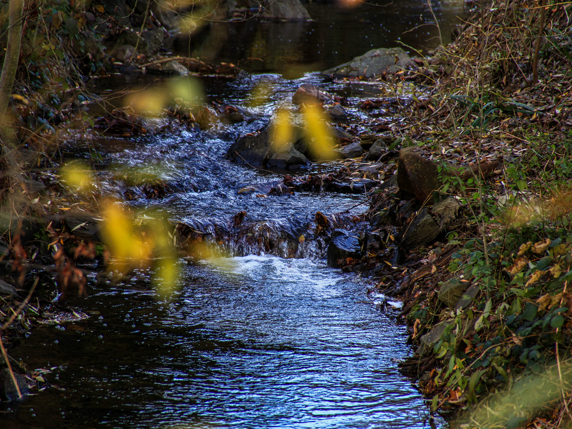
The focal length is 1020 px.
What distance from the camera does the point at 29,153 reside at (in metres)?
12.5

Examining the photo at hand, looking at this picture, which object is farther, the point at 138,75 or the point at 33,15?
the point at 138,75

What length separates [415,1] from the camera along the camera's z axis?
69.3m

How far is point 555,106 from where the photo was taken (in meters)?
11.3

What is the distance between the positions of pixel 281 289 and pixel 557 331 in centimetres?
472

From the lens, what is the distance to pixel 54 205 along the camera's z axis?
11.8m

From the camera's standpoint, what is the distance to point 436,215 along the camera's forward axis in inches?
413

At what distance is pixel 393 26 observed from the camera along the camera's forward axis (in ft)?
154

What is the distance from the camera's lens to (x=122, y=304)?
933cm

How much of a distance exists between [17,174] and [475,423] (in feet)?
15.5

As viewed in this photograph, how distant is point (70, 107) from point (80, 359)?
34.8ft

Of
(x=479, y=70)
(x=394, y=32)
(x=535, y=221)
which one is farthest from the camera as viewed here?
(x=394, y=32)

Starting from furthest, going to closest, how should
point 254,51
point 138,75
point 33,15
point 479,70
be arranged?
point 254,51, point 138,75, point 479,70, point 33,15

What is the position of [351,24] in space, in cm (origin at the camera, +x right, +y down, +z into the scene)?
(309, -892, 4812)

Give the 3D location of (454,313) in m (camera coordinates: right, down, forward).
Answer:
(1.25, 0.73, 7.59)

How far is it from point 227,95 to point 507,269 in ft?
56.2

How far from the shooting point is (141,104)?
20402 mm

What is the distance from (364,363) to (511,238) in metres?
1.51

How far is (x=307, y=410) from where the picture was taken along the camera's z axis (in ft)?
22.0

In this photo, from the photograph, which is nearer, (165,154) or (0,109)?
(0,109)

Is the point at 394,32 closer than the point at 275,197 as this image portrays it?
No

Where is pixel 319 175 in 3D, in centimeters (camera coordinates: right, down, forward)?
(53, -60, 1589)

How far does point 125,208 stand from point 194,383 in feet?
20.5
